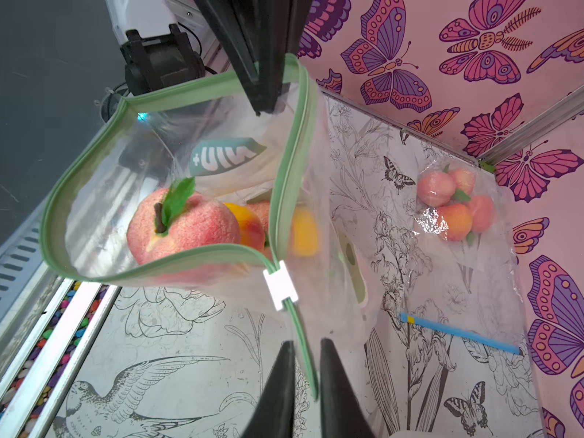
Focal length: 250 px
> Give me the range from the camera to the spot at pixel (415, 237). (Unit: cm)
48.8 cm
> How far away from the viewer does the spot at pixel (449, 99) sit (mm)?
590 mm
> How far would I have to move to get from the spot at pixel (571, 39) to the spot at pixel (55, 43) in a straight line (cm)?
93.2 cm
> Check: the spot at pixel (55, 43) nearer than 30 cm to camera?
no
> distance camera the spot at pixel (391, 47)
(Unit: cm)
52.8 cm
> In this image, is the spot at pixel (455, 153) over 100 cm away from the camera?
no
